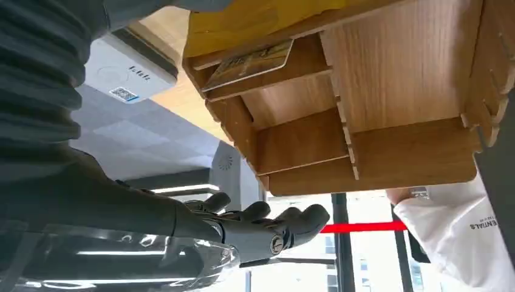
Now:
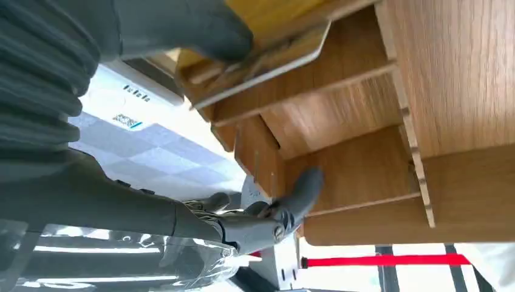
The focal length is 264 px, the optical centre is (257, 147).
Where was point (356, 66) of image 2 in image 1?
[308, 68]
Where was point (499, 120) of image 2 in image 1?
[407, 107]
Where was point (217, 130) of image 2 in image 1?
[209, 104]
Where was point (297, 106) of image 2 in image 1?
[269, 91]
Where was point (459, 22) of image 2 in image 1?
[376, 42]
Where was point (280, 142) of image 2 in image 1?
[254, 116]
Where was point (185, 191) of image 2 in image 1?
[152, 166]
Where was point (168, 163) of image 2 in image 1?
[135, 137]
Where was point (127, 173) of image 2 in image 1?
[89, 146]
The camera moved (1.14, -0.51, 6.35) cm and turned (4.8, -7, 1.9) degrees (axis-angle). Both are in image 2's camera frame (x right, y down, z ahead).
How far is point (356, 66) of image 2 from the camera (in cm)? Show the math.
Same point in image 1: (308, 68)
Lens distortion: small
Without the rotation = (308, 68) rotated by (-4.8, 7, -1.9) degrees = (339, 87)
Shift in y = 87 - 66 = 21 px
Pixels from centre = 87 - 147 = -60 px
Depth = (focal length * move down - pixels from centre * move ahead) / shift = (264 * (-0.51) - (-60) * 6.35) / 21 = (-134.64 - (-381)) / 21 = 246.36 / 21 = 11.7 cm
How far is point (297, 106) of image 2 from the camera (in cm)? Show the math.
Same point in image 1: (269, 91)
Lens distortion: small
Without the rotation = (269, 91) rotated by (-4.8, 7, -1.9) degrees = (300, 112)
Shift in y = 112 - 106 = 6 px, too small to triangulate
Depth ≈ 18.8 cm
